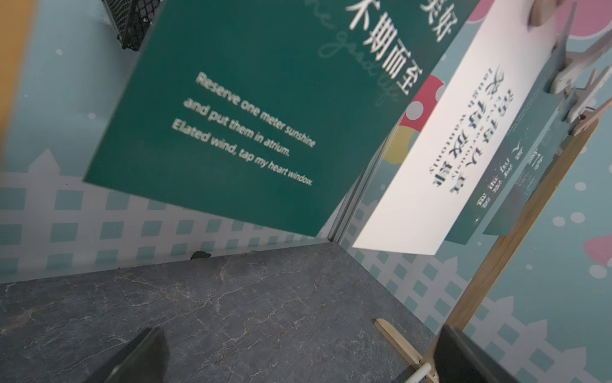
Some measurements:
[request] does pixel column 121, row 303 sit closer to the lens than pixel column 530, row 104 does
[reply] No
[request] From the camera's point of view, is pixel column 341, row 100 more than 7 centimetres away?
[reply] Yes
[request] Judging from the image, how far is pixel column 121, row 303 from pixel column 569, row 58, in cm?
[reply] 54.1 centimetres
